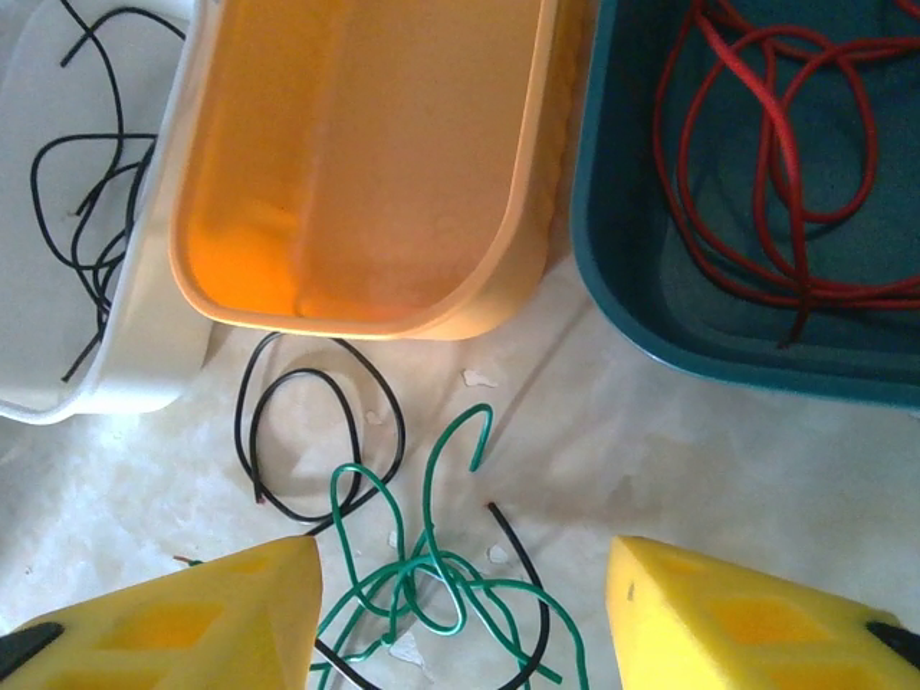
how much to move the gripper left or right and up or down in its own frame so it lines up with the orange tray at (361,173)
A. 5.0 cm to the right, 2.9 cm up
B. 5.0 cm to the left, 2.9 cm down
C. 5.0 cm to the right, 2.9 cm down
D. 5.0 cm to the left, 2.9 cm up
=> D
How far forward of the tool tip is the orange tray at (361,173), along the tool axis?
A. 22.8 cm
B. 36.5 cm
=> A
